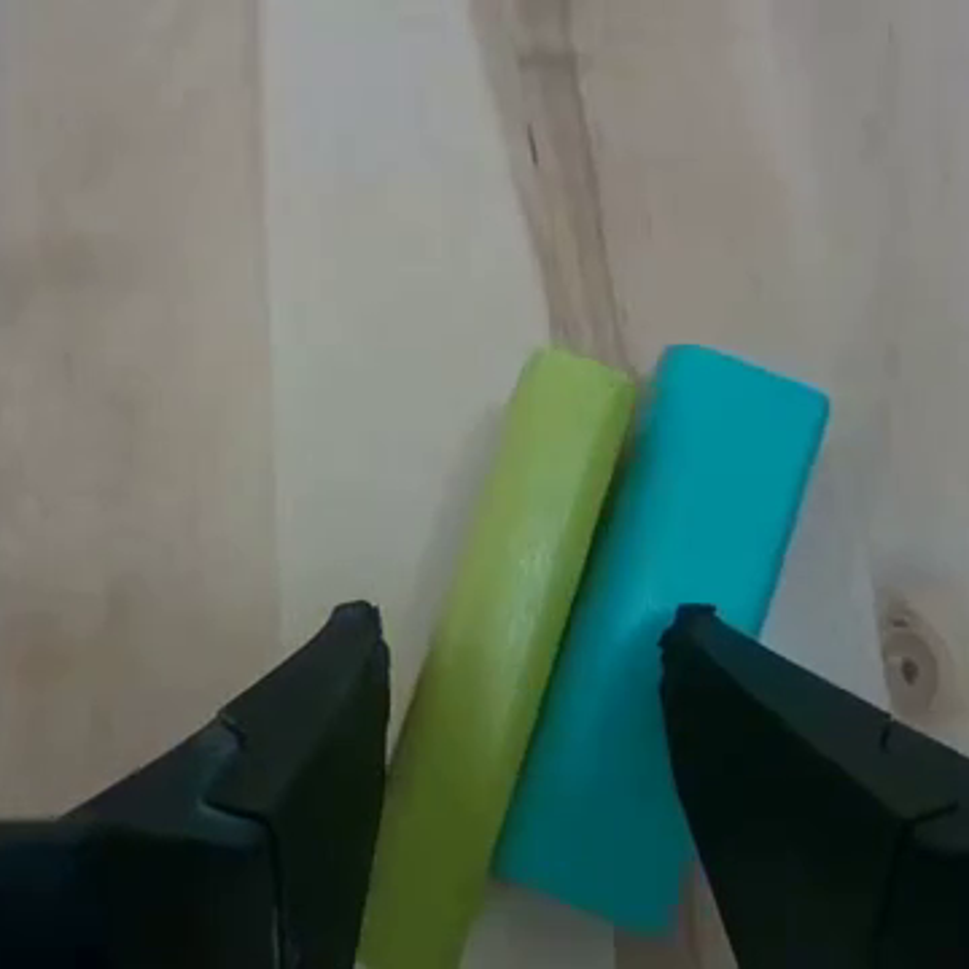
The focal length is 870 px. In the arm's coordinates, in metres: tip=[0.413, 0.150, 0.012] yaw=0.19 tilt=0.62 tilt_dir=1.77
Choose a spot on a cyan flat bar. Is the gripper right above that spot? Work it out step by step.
Cyan flat bar: pixel (652, 571)
Where the gripper would land: (529, 645)
Offset right in the image ≈ 0.017 m
Offset up in the image ≈ 0.009 m
Image right, in the arm's axes = (cos(yaw), sin(yaw)) = (cos(0.19), sin(0.19)) = (0.982, 0.189)
Image up, in the arm's axes = (-sin(yaw), cos(yaw)) = (-0.189, 0.982)
Move = offset right × image right + offset up × image up = 0.017 × (0.982, 0.189) + 0.009 × (-0.189, 0.982) = (0.015, 0.012) m
New position = tip + move = (0.413, 0.150) + (0.015, 0.012) = (0.428, 0.162) m
Distance to move = √(0.015² + 0.012²) = 0.019 m
Lined up (within 0.02 m)? 0.019 < 0.02, so yes
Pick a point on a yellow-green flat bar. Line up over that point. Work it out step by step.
Yellow-green flat bar: pixel (493, 647)
Where the gripper would land: (529, 645)
Offset right in the image ≈ -0.004 m
Offset up in the image ≈ 0.000 m
Image right, in the arm's axes = (cos(yaw), sin(yaw)) = (cos(0.19), sin(0.19)) = (0.982, 0.189)
Image up, in the arm's axes = (-sin(yaw), cos(yaw)) = (-0.189, 0.982)
Move = offset right × image right + offset up × image up = -0.004 × (0.982, 0.189) + 0.000 × (-0.189, 0.982) = (-0.004, -0.001) m
New position = tip + move = (0.413, 0.150) + (-0.004, -0.001) = (0.409, 0.149) m
Distance to move = √((-0.004)² + (-0.001)²) = 0.004 m
Already lined up (within 0.02 m)? 0.004 < 0.02, so yes
